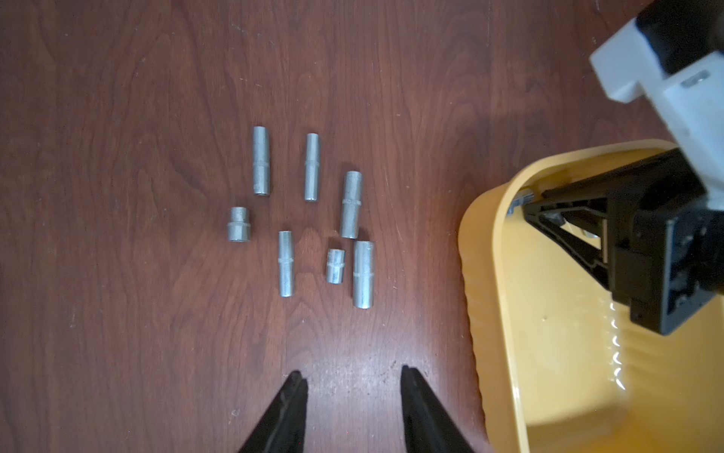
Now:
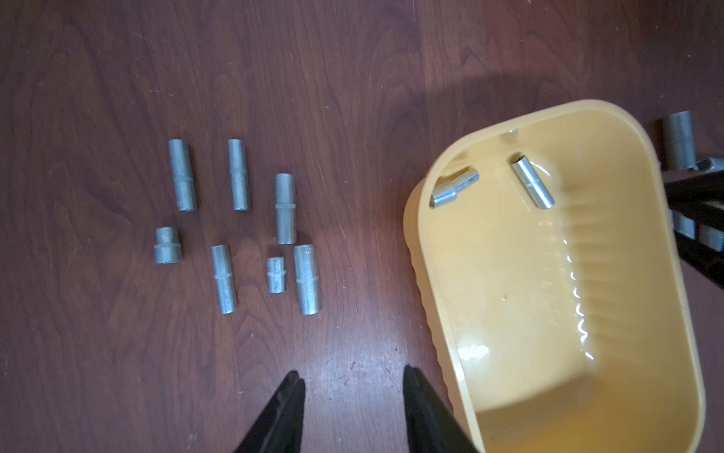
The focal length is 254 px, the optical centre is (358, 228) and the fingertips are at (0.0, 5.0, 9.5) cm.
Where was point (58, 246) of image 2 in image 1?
[137, 211]
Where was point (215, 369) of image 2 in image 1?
[264, 349]
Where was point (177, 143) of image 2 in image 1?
[260, 130]
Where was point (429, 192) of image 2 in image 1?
[506, 206]
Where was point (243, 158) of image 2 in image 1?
[318, 152]
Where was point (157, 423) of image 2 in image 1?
[203, 394]
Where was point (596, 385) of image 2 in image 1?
[626, 417]
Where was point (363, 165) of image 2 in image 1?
[425, 174]
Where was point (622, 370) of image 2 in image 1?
[655, 406]
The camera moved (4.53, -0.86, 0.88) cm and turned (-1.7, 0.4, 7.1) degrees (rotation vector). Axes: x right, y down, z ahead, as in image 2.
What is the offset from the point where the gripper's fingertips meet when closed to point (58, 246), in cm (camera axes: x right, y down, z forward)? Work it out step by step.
Same point in image 1: (137, 211)
Lens distortion: small
Without the rotation = (137, 211) rotated by (1.7, -0.4, -7.1) degrees = (133, 231)
Parallax in x = 133 - 58 = 75 px
Pixels from centre = 133 - 358 = -225 px
Depth = (focal length · move right - pixels from centre · move ahead) / parallax = (254 · 4.53 - (-225) · 0.88) / 75 = (1150.62 - (-198)) / 75 = 1348.62 / 75 = 18.0 cm
Right of the camera ≈ -21.4 cm
Down from the camera ≈ 1.2 cm
Offset = (right, down, depth) - fingertips = (-21.4, 1.2, 18.0) - (0.0, 5.0, 9.5) = (-21.4, -3.8, 8.5) cm
Between the fingers? no
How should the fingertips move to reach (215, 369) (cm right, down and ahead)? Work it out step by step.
Same point in image 1: (264, 349)
Lens distortion: small
Without the rotation = (264, 349) rotated by (1.7, -0.4, -7.1) degrees = (278, 351)
Parallax in x = 278 - 215 = 63 px
Pixels from centre = 278 - 358 = -80 px
Depth = (focal length · move right - pixels from centre · move ahead) / parallax = (254 · 4.53 - (-80) · 0.88) / 63 = (1150.62 - (-70.4)) / 63 = 1221.02 / 63 = 19.4 cm
Right of the camera ≈ -10.9 cm
Down from the camera ≈ 10.1 cm
Offset = (right, down, depth) - fingertips = (-10.9, 10.1, 19.4) - (0.0, 5.0, 9.5) = (-10.9, 5.1, 9.9) cm
Between the fingers? no
